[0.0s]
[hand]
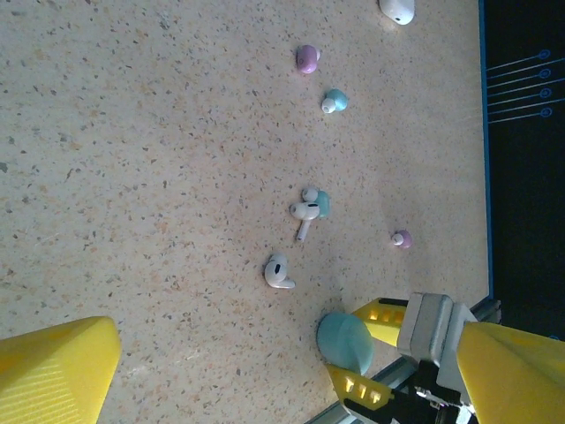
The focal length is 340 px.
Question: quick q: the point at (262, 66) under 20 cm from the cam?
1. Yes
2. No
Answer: 2

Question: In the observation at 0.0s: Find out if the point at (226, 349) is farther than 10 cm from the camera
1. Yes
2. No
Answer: 1

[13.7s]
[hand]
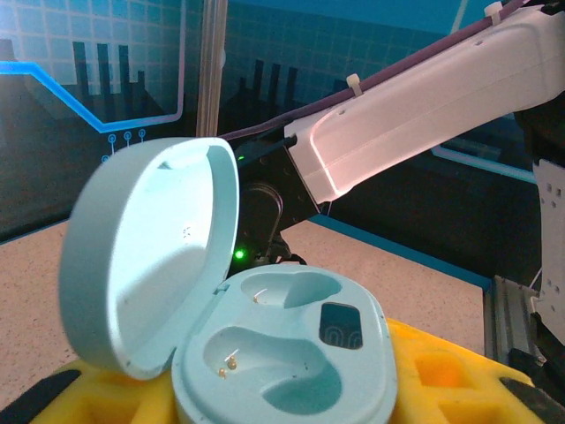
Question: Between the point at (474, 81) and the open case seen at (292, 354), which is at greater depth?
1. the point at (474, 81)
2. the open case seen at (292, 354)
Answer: 1

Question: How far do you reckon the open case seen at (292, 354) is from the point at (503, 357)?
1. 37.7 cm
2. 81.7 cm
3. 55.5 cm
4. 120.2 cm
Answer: 3

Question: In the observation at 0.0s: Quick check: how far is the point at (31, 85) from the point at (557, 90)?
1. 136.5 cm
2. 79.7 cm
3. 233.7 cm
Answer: 2

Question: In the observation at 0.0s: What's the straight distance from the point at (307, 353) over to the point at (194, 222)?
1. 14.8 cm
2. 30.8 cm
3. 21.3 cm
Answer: 1

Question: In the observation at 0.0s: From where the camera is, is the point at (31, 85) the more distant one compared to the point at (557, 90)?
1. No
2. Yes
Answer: 1

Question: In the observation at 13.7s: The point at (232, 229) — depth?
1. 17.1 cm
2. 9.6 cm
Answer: 2

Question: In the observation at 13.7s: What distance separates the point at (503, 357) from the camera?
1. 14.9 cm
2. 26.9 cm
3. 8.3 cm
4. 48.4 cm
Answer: 4

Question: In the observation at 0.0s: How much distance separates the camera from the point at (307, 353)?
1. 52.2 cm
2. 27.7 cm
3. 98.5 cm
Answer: 2

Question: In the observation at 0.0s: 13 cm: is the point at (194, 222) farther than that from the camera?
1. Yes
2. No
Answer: 1

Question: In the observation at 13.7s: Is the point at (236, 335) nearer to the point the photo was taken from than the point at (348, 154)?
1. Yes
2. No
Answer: 1

